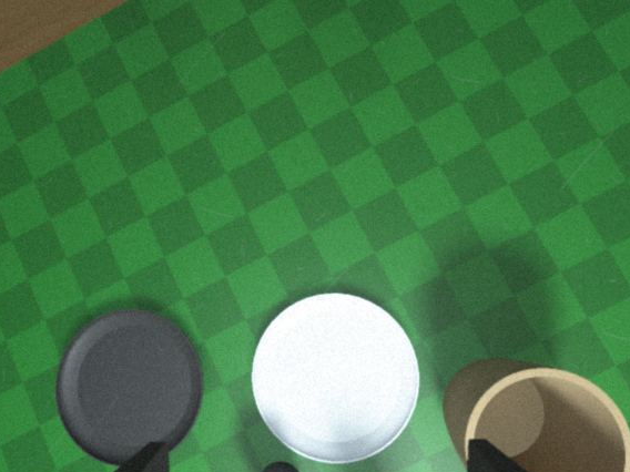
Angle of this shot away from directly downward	11 deg
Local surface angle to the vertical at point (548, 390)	6 deg
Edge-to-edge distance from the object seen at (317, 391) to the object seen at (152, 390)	4 cm
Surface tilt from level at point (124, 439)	0 deg
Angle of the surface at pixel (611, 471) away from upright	1 deg
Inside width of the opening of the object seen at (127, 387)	13 cm
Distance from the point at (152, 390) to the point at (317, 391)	15 cm
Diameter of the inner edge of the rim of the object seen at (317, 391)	14 cm
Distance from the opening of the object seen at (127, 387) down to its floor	1 cm
